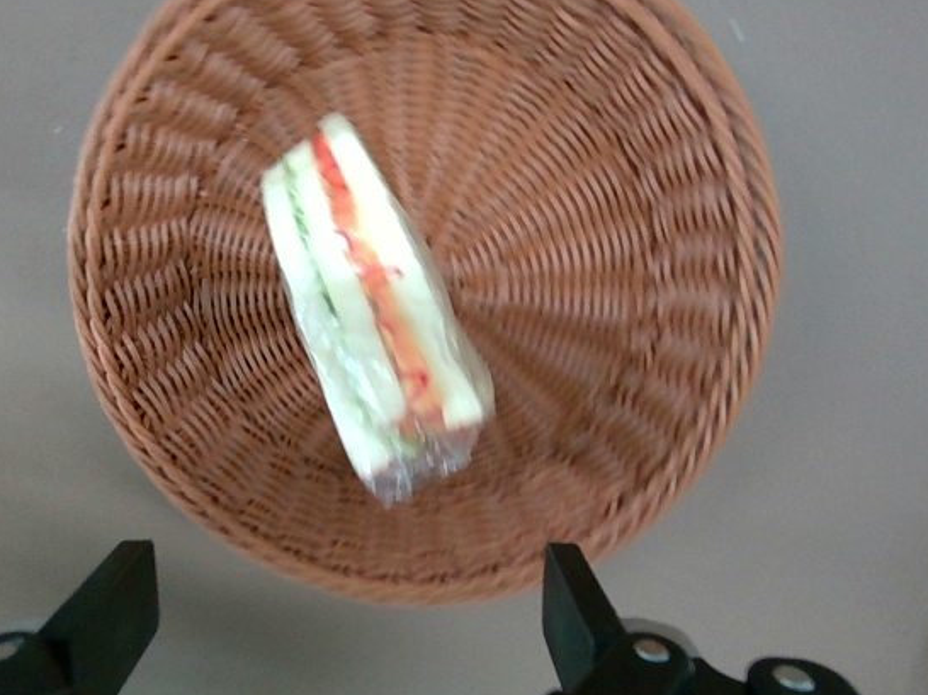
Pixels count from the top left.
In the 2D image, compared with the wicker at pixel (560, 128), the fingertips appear lower.
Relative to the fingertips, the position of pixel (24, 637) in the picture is lower.
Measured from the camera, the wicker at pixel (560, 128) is 29.5 cm away.
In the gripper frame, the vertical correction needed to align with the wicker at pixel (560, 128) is 12.4 cm up.
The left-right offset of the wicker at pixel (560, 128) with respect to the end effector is 8.3 cm to the right.
